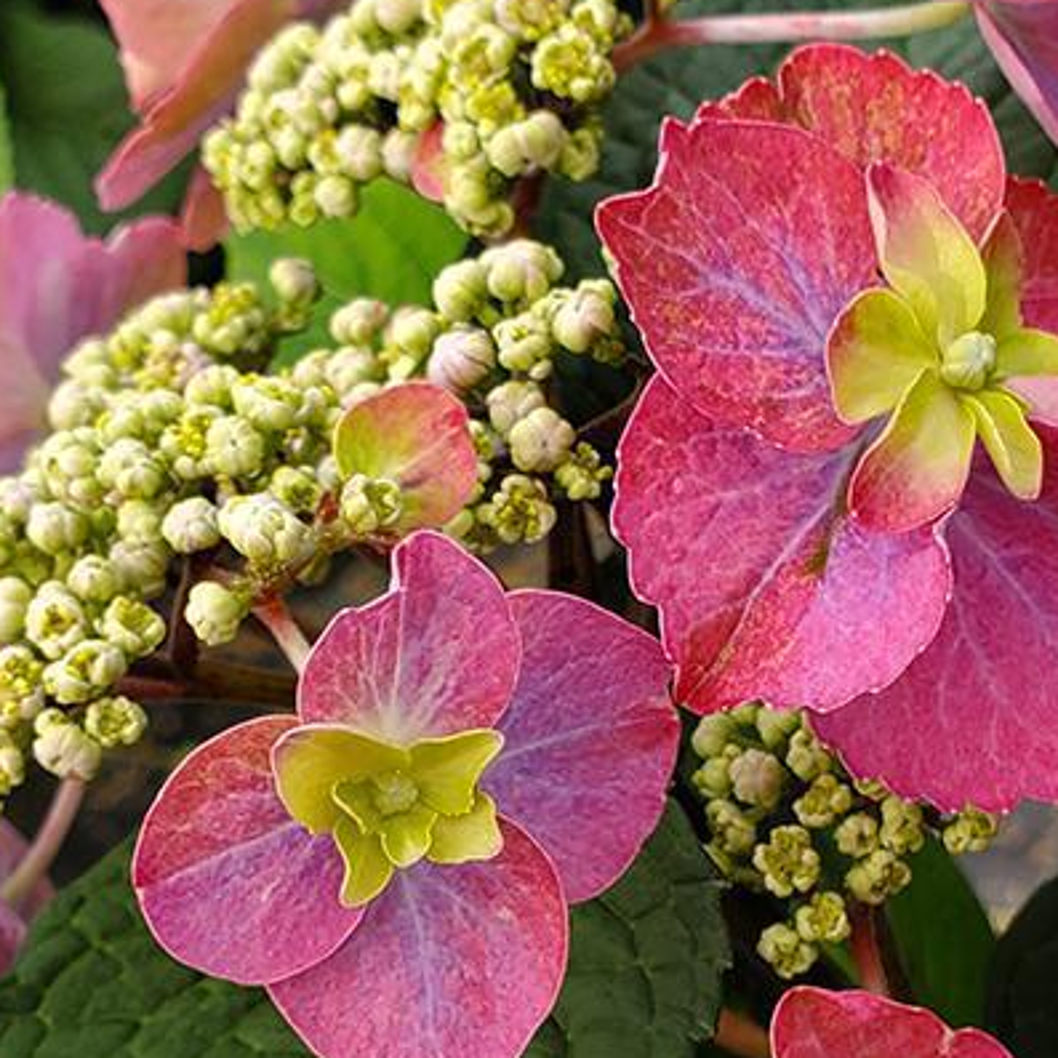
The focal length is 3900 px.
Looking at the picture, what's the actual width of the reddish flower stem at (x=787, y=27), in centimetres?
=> Roughly 0.2 centimetres.
